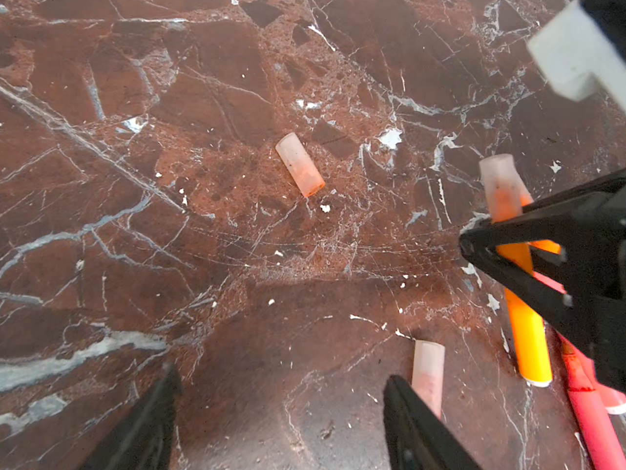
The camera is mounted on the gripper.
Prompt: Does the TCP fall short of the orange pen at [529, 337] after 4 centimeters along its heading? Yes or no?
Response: Yes.

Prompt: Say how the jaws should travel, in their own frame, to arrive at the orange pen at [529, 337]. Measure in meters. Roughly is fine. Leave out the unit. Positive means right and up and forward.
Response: +0.15, -0.06, +0.08

